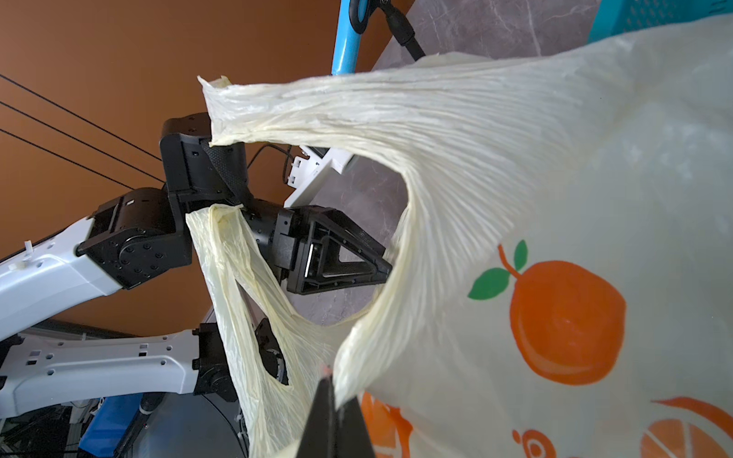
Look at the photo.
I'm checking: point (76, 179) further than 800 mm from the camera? nope
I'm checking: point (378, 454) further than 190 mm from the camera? nope
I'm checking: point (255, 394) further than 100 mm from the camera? yep
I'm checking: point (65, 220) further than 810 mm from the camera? nope
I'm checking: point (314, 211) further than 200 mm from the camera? yep
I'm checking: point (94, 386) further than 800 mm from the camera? nope
